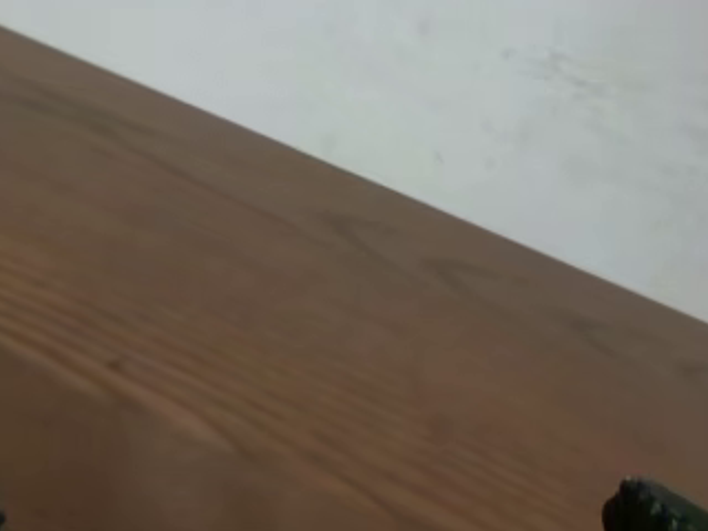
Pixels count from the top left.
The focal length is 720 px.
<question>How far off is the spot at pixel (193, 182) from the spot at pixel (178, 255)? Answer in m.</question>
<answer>Roughly 0.091 m.</answer>
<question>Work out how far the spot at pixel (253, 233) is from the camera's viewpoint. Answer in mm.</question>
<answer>Roughly 464 mm.</answer>
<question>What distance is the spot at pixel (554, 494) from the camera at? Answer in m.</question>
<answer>Roughly 0.371 m.</answer>
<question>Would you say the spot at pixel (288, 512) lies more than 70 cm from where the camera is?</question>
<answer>No.</answer>
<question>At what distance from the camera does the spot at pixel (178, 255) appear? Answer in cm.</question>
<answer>Roughly 41.4 cm.</answer>
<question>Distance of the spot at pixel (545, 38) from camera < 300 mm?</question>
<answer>No.</answer>
